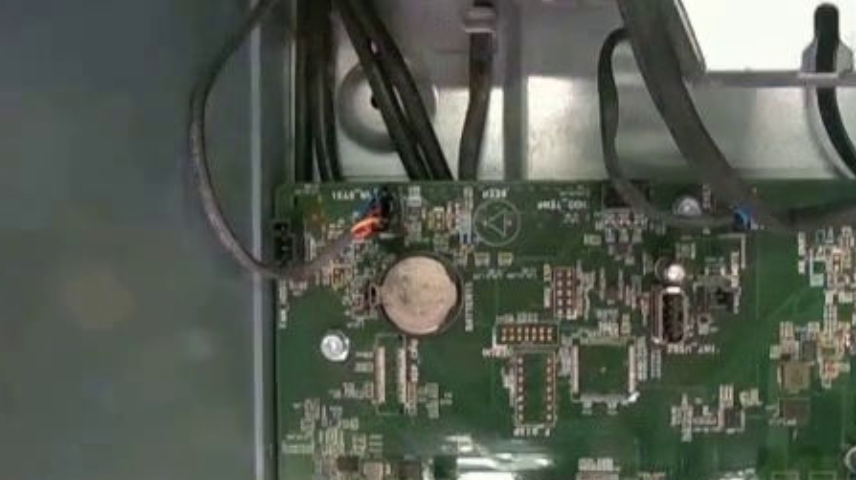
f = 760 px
Does hugging the right side of the frame give more or less clearance from the green motherboard at [698, 354] than hugging the left side? Answer: Less.
To move the green motherboard at [698, 354] farther from the middle of the picture, which way would it have to go, right or left? Answer: Right.
